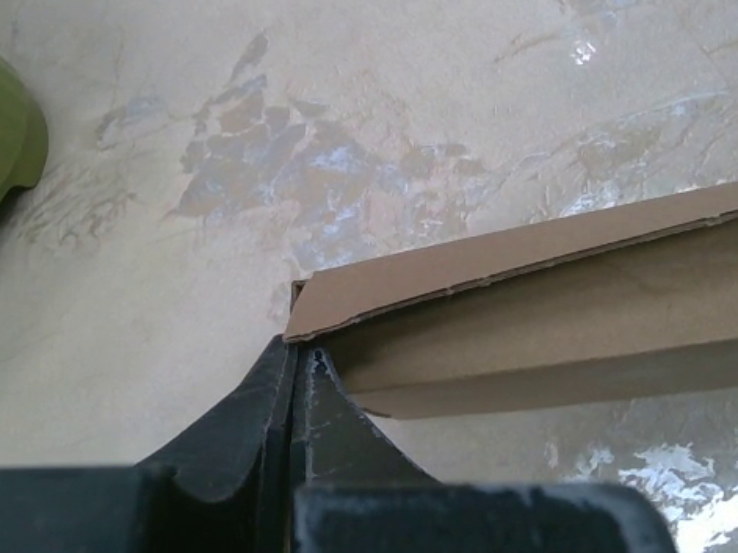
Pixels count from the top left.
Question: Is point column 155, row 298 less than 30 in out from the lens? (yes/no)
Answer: yes

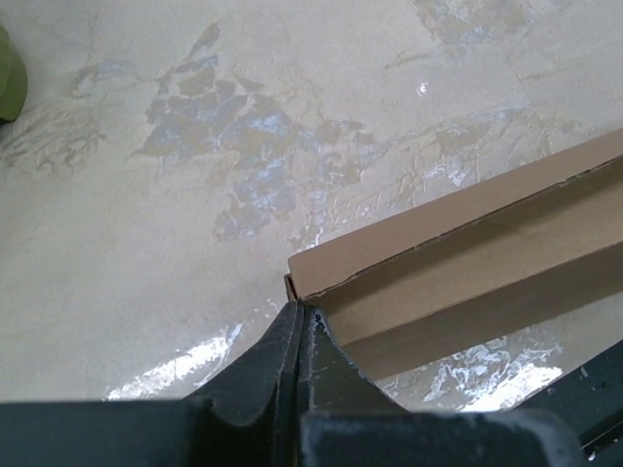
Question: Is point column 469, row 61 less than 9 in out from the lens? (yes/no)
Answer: no

